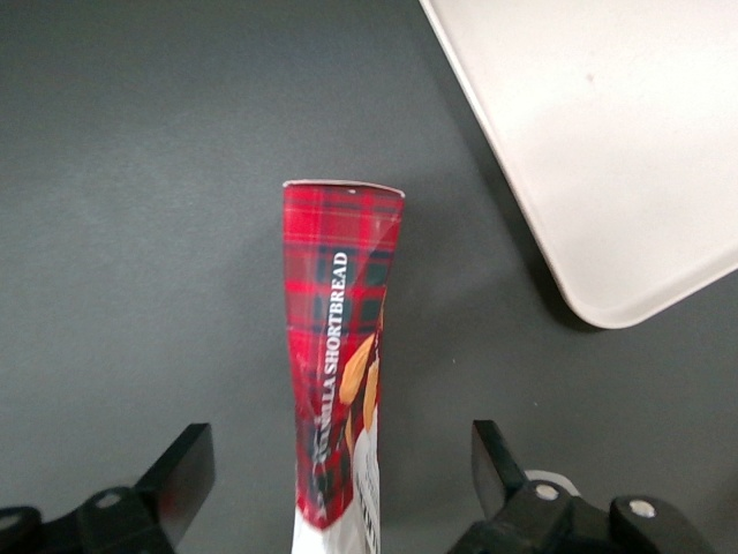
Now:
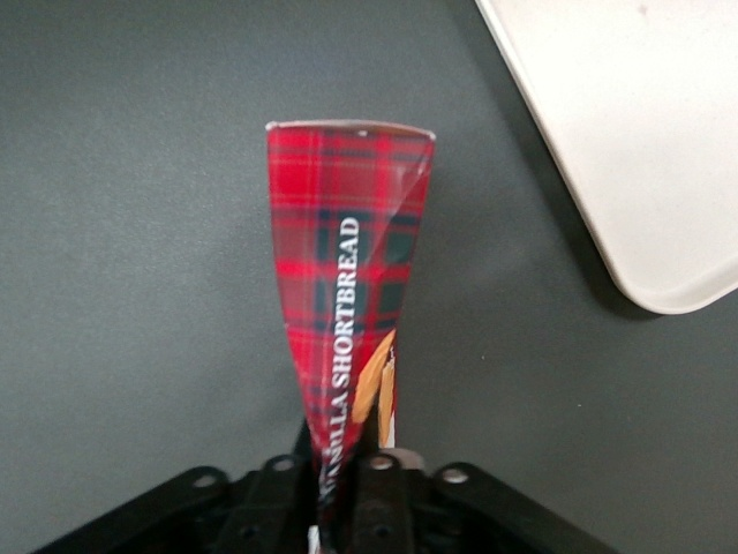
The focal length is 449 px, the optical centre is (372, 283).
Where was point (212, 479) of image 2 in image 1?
on the gripper
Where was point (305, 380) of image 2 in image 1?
[304, 367]
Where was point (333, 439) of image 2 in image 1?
[327, 415]
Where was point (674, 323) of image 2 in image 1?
[616, 335]
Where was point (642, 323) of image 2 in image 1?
[589, 335]
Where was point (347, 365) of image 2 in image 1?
[336, 357]
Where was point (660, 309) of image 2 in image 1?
[602, 324]
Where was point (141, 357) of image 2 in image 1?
[164, 353]
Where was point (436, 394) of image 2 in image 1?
[413, 390]
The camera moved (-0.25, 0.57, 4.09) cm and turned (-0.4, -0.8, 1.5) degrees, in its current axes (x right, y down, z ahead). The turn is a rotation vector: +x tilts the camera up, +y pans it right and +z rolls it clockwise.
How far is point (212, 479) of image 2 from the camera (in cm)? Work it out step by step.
Match in image 1: it moves with the camera, so can't triangulate
Depth ≈ 10.9 cm
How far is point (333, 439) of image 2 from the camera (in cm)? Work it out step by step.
Match in image 1: (327, 415)
Lens distortion: small
Without the rotation = (327, 415) rotated by (0.4, 0.8, -1.5) degrees = (337, 412)
Parallax in y = 412 - 439 = -27 px
Pixels from centre = 412 - 283 = 129 px
Depth = (focal length * move down - pixels from centre * move ahead) / parallax = (449 * 0.57 - 129 * 4.09) / (-27) = (255.93 - 527.61) / (-27) = -271.68 / (-27) = 10.1 cm
